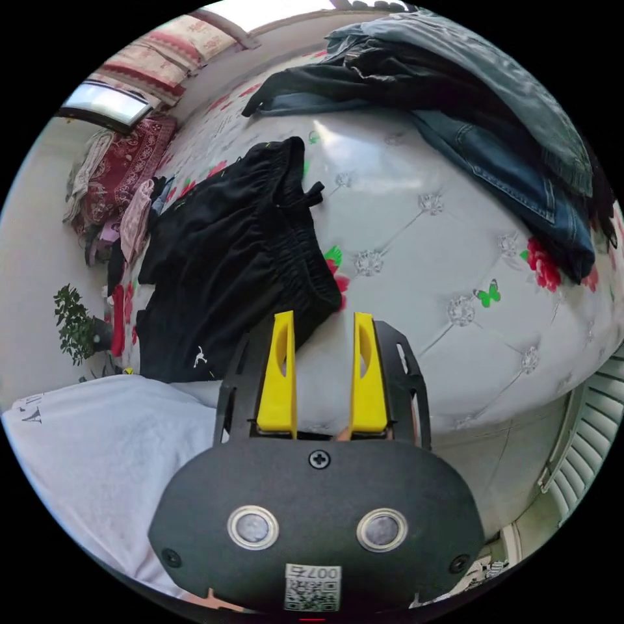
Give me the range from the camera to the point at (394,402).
6.5 centimetres.
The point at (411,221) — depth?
18.8 centimetres.
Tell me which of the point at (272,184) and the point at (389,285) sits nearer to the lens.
The point at (389,285).
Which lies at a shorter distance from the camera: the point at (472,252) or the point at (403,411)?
The point at (403,411).
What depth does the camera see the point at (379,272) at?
20.2 centimetres.
